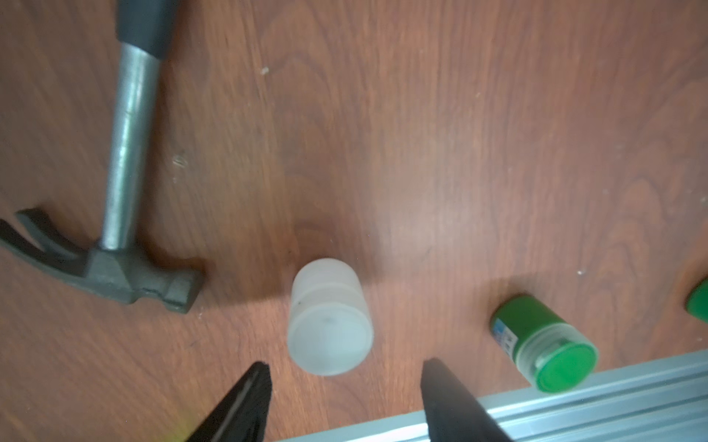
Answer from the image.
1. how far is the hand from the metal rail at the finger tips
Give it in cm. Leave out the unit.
23
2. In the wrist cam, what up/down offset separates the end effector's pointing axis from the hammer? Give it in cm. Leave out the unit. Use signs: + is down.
-7
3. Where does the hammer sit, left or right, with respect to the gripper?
left
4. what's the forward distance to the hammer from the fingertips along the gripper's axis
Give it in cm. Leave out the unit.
2
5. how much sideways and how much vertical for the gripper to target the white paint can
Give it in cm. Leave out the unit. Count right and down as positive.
(-1, -2)
